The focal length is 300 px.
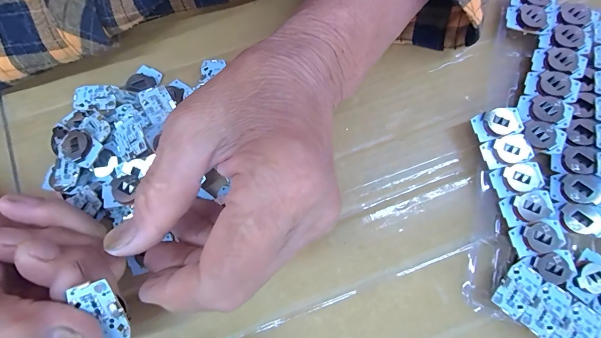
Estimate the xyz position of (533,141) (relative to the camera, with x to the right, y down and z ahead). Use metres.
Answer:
(0.146, -0.017, 0.188)

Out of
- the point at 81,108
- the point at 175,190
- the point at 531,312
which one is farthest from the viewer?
the point at 81,108

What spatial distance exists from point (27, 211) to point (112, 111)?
8.3 centimetres

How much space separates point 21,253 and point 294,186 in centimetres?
12.5

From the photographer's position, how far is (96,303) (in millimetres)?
126

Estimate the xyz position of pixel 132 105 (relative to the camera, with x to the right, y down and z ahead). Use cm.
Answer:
(-11.5, -4.3, 20.6)

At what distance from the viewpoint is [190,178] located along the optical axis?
0.123m

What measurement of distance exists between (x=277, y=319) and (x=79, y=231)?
12.2 cm

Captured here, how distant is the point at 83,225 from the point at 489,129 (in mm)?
244

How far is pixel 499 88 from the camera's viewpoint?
0.207 meters

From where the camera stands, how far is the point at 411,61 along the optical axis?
219 mm

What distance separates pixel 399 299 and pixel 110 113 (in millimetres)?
226

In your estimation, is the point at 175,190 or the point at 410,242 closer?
the point at 175,190

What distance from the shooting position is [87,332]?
0.120m

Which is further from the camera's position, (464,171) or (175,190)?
(464,171)

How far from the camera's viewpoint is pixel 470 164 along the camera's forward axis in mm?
198

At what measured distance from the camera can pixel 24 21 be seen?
6.89 inches

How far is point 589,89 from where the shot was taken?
0.632ft

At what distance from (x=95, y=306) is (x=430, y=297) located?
0.180 m

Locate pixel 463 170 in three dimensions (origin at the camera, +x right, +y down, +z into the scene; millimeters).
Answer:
(108, 1, 199)

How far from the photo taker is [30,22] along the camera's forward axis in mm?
176

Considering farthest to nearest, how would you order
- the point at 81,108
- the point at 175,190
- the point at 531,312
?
the point at 81,108 > the point at 531,312 > the point at 175,190

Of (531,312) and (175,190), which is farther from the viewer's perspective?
(531,312)
